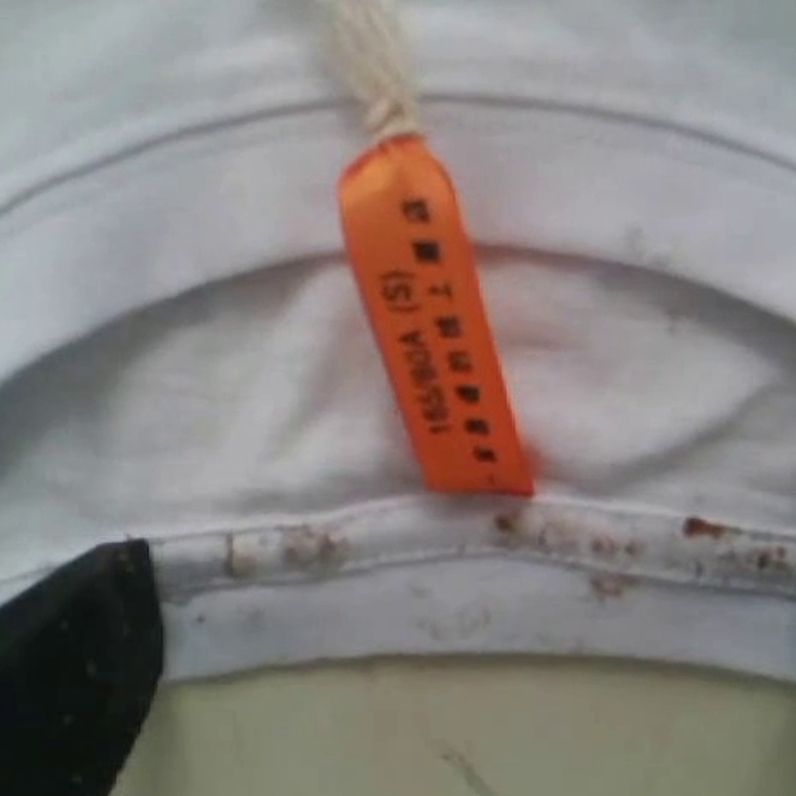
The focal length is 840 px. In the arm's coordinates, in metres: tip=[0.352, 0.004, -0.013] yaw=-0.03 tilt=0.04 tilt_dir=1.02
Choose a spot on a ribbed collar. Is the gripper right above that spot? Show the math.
Ribbed collar: pixel (498, 584)
Where the gripper would land: (487, 591)
Error right in the picture ~ 0.002 m
Error up in the picture ~ 0.002 m
Picture right, in the arm's axes = (cos(yaw), sin(yaw)) = (cos(-0.03), sin(-0.03)) = (1.000, -0.030)
Picture up, in the arm's axes = (-sin(yaw), cos(yaw)) = (0.030, 1.000)
Move = error right * picture right + error up * picture up = 0.002 * (1.000, -0.030) + 0.002 * (0.030, 1.000) = (0.002, 0.002) m
Target = tip + move = (0.352, 0.004) + (0.002, 0.002) = (0.354, 0.006) m
Distance to move = sqrt(0.002**2 + 0.002**2) = 0.003 m
Lined up (within 0.02 m)? 0.003 < 0.02, so yes
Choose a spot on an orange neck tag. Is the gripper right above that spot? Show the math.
Orange neck tag: pixel (433, 315)
Where the gripper would land: (487, 591)
Error right in the picture ~ -0.006 m
Error up in the picture ~ 0.045 m
Picture right, in the arm's axes = (cos(yaw), sin(yaw)) = (cos(-0.03), sin(-0.03)) = (1.000, -0.030)
Picture up, in the arm's axes = (-sin(yaw), cos(yaw)) = (0.030, 1.000)
Move = error right * picture right + error up * picture up = -0.006 * (1.000, -0.030) + 0.045 * (0.030, 1.000) = (-0.005, 0.045) m
Target = tip + move = (0.352, 0.004) + (-0.005, 0.045) = (0.347, 0.049) m
Distance to move = sqrt((-0.005)**2 + 0.045**2) = 0.045 m
Lined up (within 0.02 m)? 0.045 >= 0.02, so no
